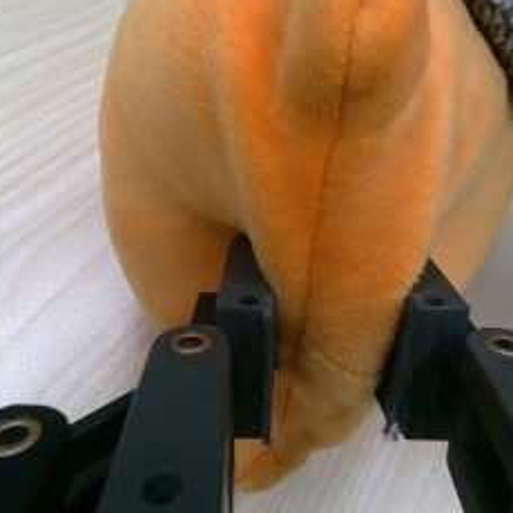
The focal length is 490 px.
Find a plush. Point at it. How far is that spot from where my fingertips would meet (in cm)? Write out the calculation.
Where the fingertips would meet: at (319, 277), depth: about 11.4 cm
Plush: at (313, 128), depth: about 7.0 cm
Ahead = object depth - fingertip depth = 7.0 - 11.4 = -4.4 cm
Right of the fingertips: about -0.5 cm
Down from the fingertips: about -2.4 cm
Distance = sqrt(ahead^2 + right^2 + down^2) = sqrt((-4.4)^2 + (-0.5)^2 + (-2.4)^2) = 5.0 cm
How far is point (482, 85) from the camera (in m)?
0.09
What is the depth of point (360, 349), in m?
0.08
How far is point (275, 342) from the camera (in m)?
0.09
